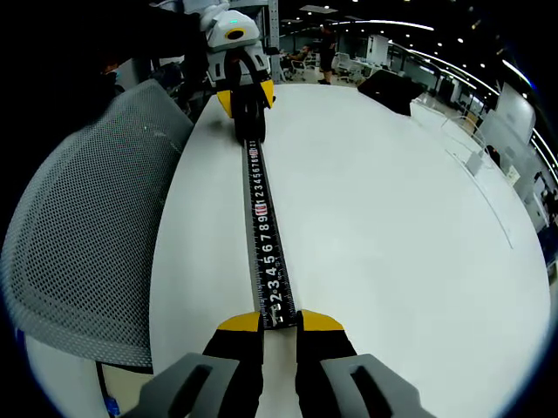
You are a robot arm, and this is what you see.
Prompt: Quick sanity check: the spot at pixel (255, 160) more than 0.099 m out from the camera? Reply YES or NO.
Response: YES

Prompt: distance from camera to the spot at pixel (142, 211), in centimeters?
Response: 18.5 cm

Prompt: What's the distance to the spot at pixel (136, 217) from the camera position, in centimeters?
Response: 17.4 cm

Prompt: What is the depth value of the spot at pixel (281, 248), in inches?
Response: 5.9 in

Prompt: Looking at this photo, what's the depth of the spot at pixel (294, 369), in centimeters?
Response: 10.0 cm

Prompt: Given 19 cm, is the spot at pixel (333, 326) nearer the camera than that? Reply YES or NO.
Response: YES

